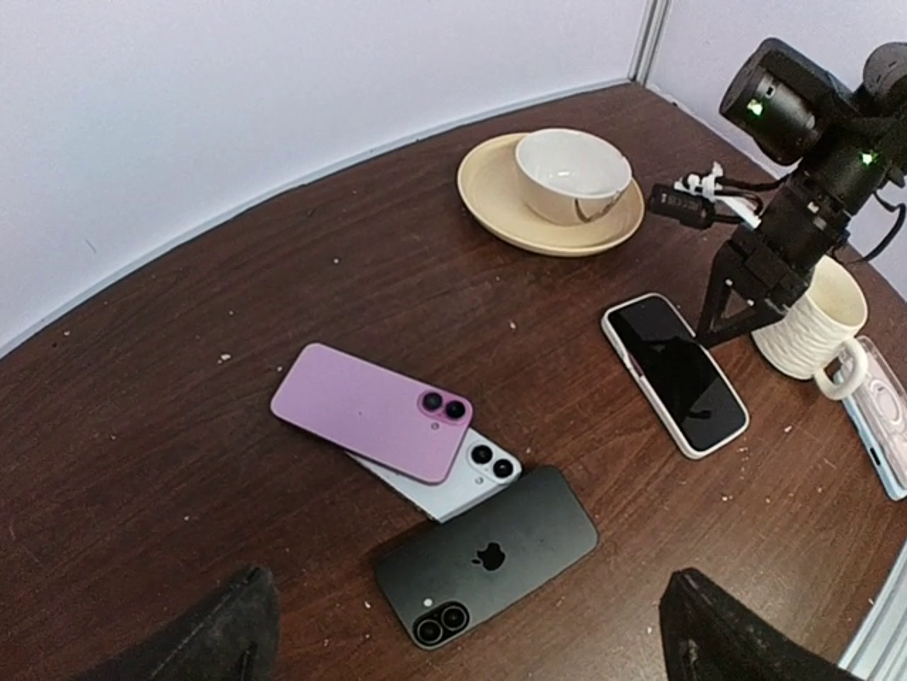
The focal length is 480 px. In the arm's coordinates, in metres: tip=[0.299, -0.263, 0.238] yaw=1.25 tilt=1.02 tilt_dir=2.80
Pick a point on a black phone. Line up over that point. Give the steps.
Black phone: pixel (451, 578)
Where the gripper would land: (458, 628)
Gap right in the image ≈ -0.005 m
Gap up in the image ≈ 0.034 m
Image right, in the arm's axes = (cos(yaw), sin(yaw)) = (cos(1.25), sin(1.25)) = (0.315, 0.949)
Image up, in the arm's axes = (-sin(yaw), cos(yaw)) = (-0.949, 0.315)
Move = gap right × image right + gap up × image up = -0.005 × (0.315, 0.949) + 0.034 × (-0.949, 0.315) = (-0.034, 0.006) m
New position = tip + move = (0.299, -0.263) + (-0.034, 0.006) = (0.265, -0.257) m
Distance to move = √((-0.034)² + 0.006²) = 0.035 m
Lined up to begin with (within 0.02 m)? 0.035 ≥ 0.02, so no
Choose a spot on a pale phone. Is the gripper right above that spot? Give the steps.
Pale phone: pixel (675, 372)
Where the gripper would land: (458, 628)
Gap right in the image ≈ 0.181 m
Gap up in the image ≈ 0.194 m
Image right, in the arm's axes = (cos(yaw), sin(yaw)) = (cos(1.25), sin(1.25)) = (0.315, 0.949)
Image up, in the arm's axes = (-sin(yaw), cos(yaw)) = (-0.949, 0.315)
Move = gap right × image right + gap up × image up = 0.181 × (0.315, 0.949) + 0.194 × (-0.949, 0.315) = (-0.127, 0.233) m
New position = tip + move = (0.299, -0.263) + (-0.127, 0.233) = (0.172, -0.030) m
Distance to move = √((-0.127)² + 0.233²) = 0.265 m
Lined up (within 0.02 m)? 0.265 ≥ 0.02, so no
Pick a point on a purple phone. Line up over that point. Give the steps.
Purple phone: pixel (398, 422)
Where the gripper would land: (458, 628)
Gap right in the image ≈ -0.045 m
Gap up in the image ≈ 0.143 m
Image right, in the arm's axes = (cos(yaw), sin(yaw)) = (cos(1.25), sin(1.25)) = (0.315, 0.949)
Image up, in the arm's axes = (-sin(yaw), cos(yaw)) = (-0.949, 0.315)
Move = gap right × image right + gap up × image up = -0.045 × (0.315, 0.949) + 0.143 × (-0.949, 0.315) = (-0.150, 0.002) m
New position = tip + move = (0.299, -0.263) + (-0.150, 0.002) = (0.149, -0.261) m
Distance to move = √((-0.150)² + 0.002²) = 0.150 m
Lined up to begin with (within 0.02 m)? 0.150 ≥ 0.02, so no
